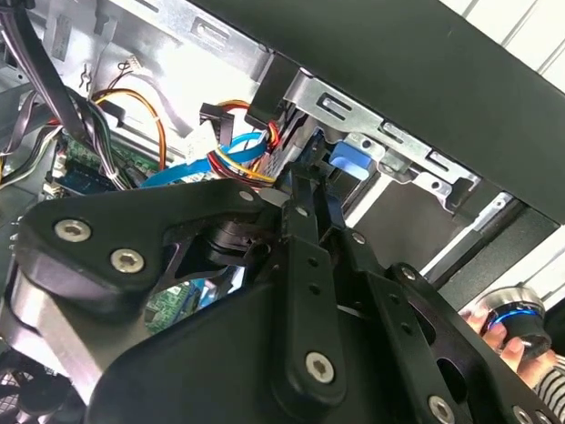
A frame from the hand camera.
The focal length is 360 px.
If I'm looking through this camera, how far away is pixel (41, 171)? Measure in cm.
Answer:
32.1
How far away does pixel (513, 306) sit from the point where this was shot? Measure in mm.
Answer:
381
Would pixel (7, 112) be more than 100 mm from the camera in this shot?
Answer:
yes
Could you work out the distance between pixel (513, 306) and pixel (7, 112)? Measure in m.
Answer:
0.470
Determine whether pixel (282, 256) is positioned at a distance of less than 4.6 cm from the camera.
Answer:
no
